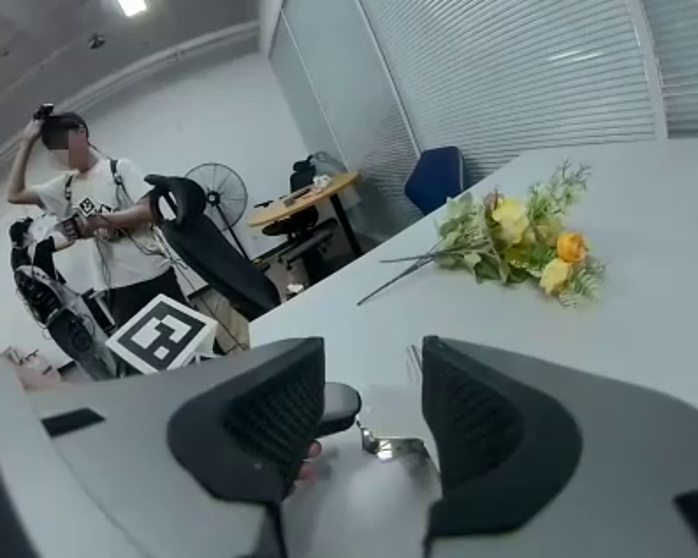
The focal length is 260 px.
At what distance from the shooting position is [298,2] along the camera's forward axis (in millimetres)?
1299

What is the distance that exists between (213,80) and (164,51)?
2.363ft

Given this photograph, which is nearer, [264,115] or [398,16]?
[398,16]

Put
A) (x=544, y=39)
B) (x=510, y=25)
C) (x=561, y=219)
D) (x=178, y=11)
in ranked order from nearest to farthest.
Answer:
1. (x=561, y=219)
2. (x=544, y=39)
3. (x=510, y=25)
4. (x=178, y=11)

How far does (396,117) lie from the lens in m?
1.252

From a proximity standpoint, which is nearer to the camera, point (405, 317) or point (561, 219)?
point (561, 219)

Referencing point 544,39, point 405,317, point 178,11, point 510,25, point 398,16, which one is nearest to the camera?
point 405,317

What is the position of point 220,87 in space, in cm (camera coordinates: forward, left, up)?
(259.0, 167.0, 227.0)

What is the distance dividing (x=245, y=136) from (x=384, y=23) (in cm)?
256.7

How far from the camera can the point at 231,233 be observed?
3.127m

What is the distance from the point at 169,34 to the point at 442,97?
3458 mm

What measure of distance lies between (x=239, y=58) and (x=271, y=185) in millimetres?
1715

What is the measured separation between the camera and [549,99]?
0.561 metres

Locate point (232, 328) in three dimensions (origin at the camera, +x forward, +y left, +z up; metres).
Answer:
(2.454, 1.070, -0.482)

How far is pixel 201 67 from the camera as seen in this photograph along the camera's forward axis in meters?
2.430

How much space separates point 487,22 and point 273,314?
107.2 centimetres

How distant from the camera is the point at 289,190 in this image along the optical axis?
10.863 ft

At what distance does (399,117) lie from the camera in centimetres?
122.8

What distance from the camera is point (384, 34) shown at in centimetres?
92.7

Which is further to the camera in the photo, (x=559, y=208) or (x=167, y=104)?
(x=167, y=104)

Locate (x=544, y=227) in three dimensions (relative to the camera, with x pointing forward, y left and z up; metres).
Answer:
(0.272, -0.237, 0.052)

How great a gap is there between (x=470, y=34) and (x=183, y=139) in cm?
338.2

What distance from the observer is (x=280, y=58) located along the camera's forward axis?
7.254ft
